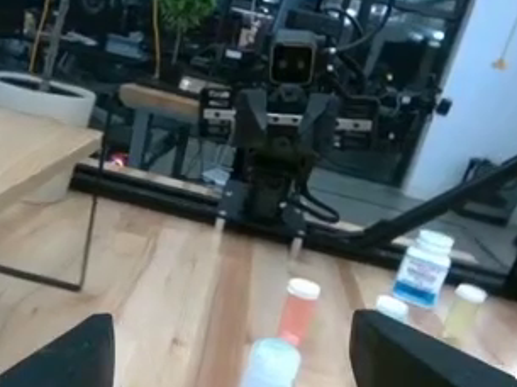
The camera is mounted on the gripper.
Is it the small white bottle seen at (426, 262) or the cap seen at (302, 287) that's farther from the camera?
small white bottle

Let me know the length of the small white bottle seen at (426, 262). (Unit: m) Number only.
0.09

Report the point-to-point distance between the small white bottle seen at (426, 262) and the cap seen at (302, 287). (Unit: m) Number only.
0.25

